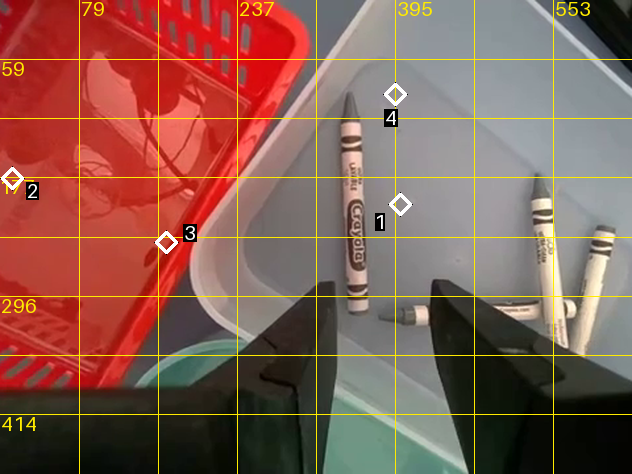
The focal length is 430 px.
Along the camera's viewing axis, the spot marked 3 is 169 mm out.
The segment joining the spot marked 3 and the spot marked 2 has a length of 59 mm.
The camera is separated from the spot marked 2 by 163 mm.
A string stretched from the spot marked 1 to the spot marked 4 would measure 47 mm.
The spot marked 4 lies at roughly 179 mm from the camera.
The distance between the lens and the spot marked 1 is 181 mm.
